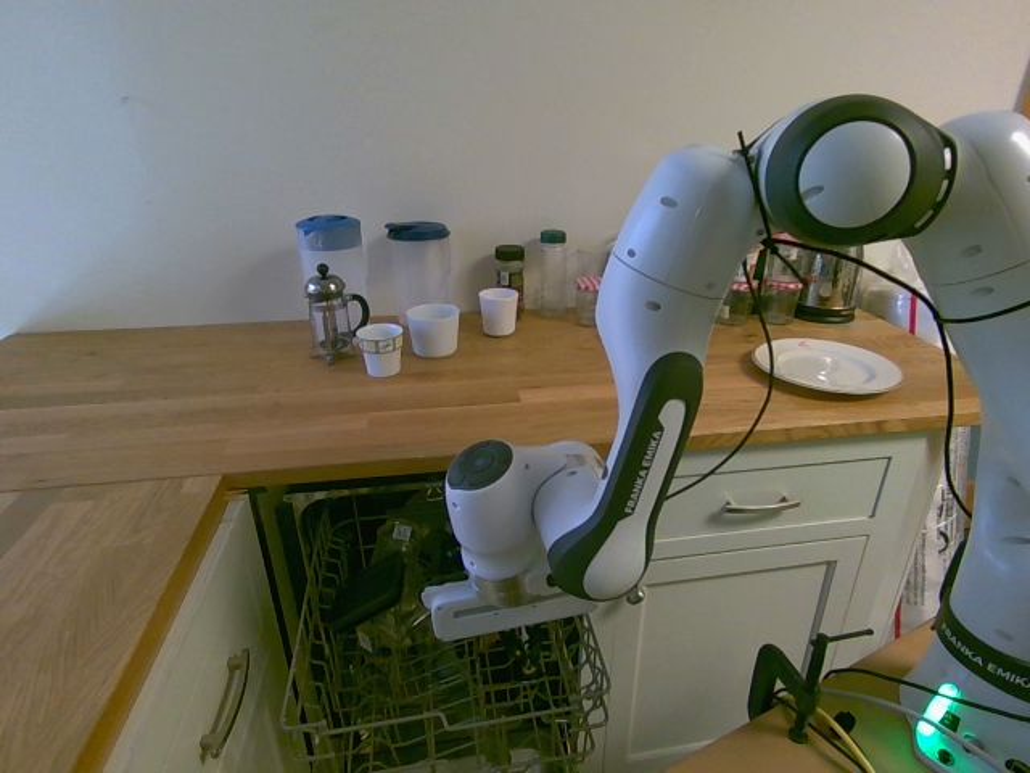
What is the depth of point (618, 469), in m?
0.564
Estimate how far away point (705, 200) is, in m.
0.523
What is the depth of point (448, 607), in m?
0.725
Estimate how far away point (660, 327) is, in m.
0.547
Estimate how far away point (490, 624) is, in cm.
74.8
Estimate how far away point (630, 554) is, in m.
0.583
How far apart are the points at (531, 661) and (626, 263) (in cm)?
52.3
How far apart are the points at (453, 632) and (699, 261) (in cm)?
50.1
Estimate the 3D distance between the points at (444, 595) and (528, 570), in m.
0.112
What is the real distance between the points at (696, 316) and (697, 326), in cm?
0.9
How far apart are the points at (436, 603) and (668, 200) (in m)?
0.492
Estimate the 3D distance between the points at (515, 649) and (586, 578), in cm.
26.5
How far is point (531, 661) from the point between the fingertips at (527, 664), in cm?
2.5
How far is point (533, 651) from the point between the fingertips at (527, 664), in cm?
4.4
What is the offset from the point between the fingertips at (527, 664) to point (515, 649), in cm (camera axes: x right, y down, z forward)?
-1.5, -3.4, -3.7
